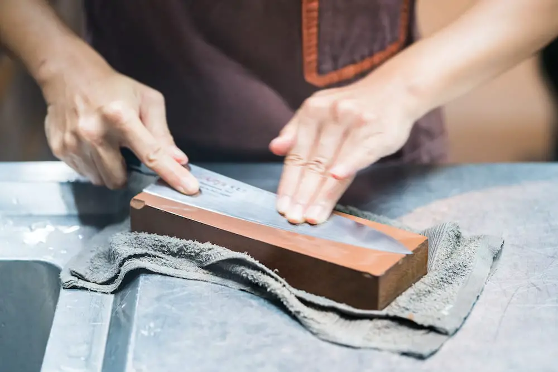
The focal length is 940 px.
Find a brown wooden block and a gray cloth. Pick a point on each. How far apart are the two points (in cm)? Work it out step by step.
Brown wooden block: at (296, 252), depth ≈ 61.9 cm
Gray cloth: at (312, 312), depth ≈ 61.1 cm
Gap across the image ≈ 3.9 cm
Depth gap = 61.9 − 61.1 = 0.8 cm
Distance = √(gap across the image² + depth gap²) = √(3.9² + 0.8²) = 4.0 cm
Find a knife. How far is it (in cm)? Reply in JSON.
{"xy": [263, 209], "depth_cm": 67.1}
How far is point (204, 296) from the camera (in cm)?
63.5
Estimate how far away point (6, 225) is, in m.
0.74
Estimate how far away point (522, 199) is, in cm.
77.1
